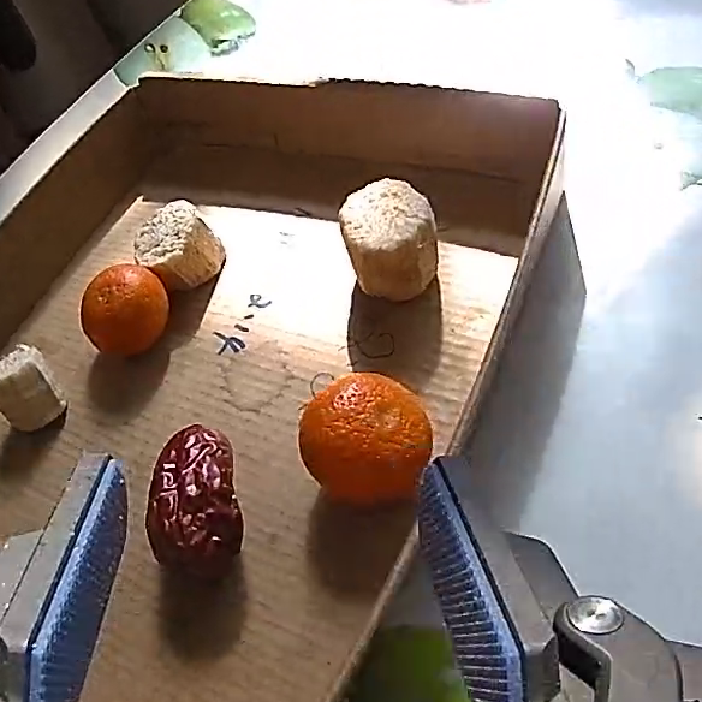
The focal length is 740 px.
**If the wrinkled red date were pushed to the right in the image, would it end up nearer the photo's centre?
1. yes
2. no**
1

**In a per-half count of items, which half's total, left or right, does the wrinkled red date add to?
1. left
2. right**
1

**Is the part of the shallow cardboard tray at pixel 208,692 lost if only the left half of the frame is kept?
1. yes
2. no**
2

